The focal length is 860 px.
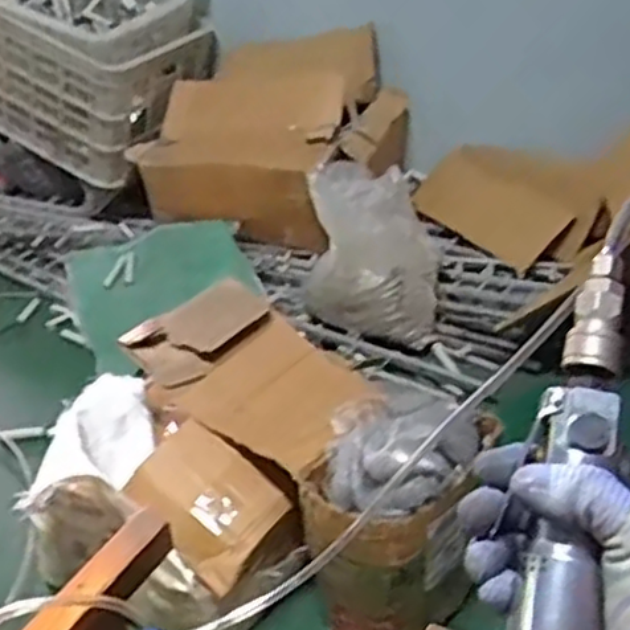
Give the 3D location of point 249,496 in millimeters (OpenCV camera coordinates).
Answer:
(-76, 211, 997)

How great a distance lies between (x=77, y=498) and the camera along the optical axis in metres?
1.060

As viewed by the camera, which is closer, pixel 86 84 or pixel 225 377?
pixel 225 377

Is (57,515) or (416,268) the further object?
(416,268)

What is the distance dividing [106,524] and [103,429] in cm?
12.8

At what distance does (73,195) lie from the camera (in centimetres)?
196.1

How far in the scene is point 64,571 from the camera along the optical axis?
1.097m

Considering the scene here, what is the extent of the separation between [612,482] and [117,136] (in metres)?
1.554

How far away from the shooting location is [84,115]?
1798 millimetres

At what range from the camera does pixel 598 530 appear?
1.209 feet

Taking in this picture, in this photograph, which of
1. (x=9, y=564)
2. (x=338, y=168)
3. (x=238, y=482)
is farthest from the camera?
(x=338, y=168)

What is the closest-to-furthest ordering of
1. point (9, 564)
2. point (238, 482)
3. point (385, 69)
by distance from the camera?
1. point (238, 482)
2. point (9, 564)
3. point (385, 69)

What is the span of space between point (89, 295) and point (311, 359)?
0.709 meters

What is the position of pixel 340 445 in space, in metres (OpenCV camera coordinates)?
(0.029, 0.148, 0.979)

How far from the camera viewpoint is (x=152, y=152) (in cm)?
186.2

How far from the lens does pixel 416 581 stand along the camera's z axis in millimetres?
911

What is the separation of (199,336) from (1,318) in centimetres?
80.4

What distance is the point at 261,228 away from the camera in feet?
5.543

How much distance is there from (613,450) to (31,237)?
1.644 m

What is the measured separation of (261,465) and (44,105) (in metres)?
1.161

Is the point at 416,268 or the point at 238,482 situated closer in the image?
the point at 238,482

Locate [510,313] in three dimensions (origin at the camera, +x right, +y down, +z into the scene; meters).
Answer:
(0.326, -0.003, 1.449)

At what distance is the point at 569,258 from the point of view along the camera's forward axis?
4.974 ft
